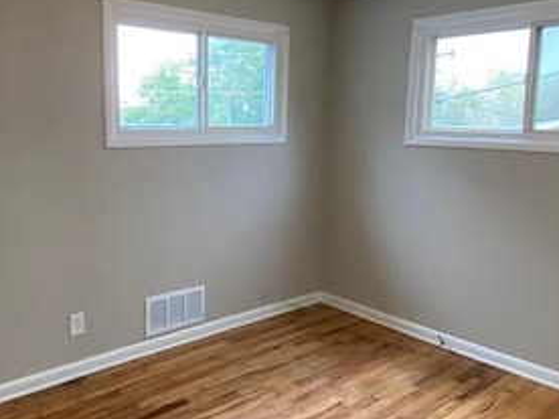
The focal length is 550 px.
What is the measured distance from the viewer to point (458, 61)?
11.7 feet

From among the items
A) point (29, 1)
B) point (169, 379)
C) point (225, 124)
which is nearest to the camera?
point (29, 1)

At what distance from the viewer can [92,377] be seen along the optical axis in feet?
9.89

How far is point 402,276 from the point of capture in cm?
391

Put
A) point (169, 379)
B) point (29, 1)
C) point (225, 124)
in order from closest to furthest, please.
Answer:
point (29, 1) < point (169, 379) < point (225, 124)

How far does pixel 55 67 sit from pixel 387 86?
7.21 feet

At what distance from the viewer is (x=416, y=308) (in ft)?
12.7

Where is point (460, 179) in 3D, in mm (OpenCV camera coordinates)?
(1102, -197, 3536)

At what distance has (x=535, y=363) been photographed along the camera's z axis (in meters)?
3.32

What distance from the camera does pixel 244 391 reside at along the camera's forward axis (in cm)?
299

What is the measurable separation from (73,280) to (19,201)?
0.54m

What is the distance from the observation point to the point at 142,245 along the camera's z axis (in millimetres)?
3216

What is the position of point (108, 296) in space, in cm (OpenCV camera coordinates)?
(-100, 50, 310)

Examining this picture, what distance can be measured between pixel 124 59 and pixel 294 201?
5.51 feet

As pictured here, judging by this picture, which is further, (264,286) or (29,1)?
(264,286)

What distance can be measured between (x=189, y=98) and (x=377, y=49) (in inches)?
54.5

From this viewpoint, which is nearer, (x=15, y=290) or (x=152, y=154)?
(x=15, y=290)

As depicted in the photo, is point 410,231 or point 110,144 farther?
point 410,231

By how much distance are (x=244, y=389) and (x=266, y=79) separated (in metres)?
2.08

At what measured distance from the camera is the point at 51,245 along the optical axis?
110 inches

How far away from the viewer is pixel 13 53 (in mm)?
2517

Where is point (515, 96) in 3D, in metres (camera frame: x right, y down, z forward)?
(1.36, -0.67, 3.34)

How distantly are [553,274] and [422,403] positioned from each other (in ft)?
3.38
